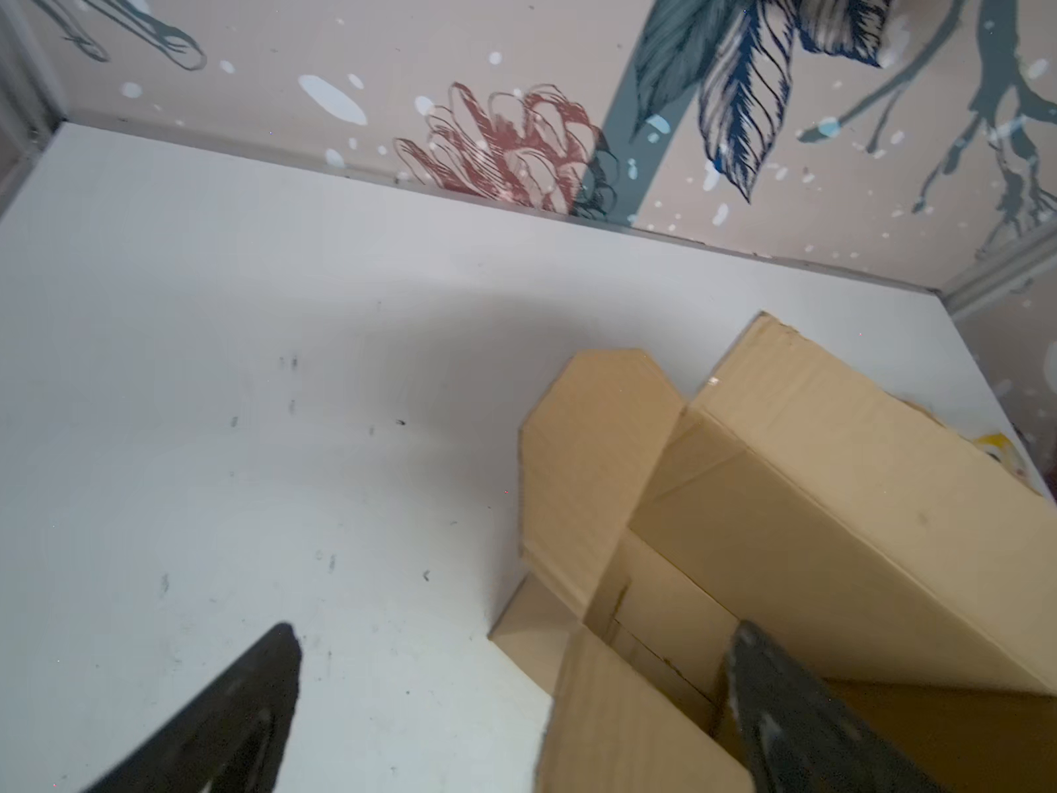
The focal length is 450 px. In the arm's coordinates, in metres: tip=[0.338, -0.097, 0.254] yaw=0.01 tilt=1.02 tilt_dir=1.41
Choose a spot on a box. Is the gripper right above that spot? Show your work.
Box: pixel (839, 515)
Where the gripper would land: (409, 658)
Gap right in the image ≈ 0.204 m
Gap up in the image ≈ 0.059 m
Image right, in the arm's axes = (cos(yaw), sin(yaw)) = (cos(0.01), sin(0.01)) = (1.000, 0.010)
Image up, in the arm's axes = (-sin(yaw), cos(yaw)) = (-0.010, 1.000)
Move = gap right × image right + gap up × image up = 0.204 × (1.000, 0.010) + 0.059 × (-0.010, 1.000) = (0.203, 0.061) m
Target = tip + move = (0.338, -0.097) + (0.203, 0.061) = (0.541, -0.036) m
Distance to move = √(0.203² + 0.061²) = 0.212 m
Lined up (within 0.02 m)? 0.212 ≥ 0.02, so no
